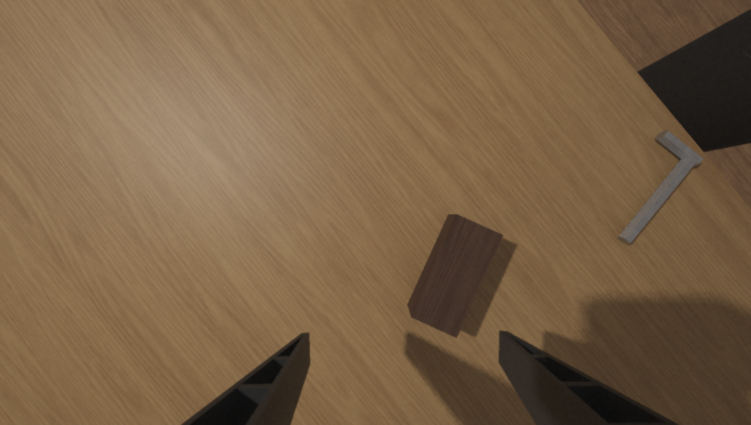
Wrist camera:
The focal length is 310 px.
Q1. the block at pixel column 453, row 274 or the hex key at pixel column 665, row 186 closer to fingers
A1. Closer one's the block.

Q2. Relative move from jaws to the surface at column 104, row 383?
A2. 179 millimetres to the left, 57 millimetres down and 64 millimetres forward in the hand's frame.

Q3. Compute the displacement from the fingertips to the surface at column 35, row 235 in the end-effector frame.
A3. Head 222 millimetres to the left, 34 millimetres up and 71 millimetres forward.

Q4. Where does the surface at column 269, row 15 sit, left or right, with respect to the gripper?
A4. I'd say left.

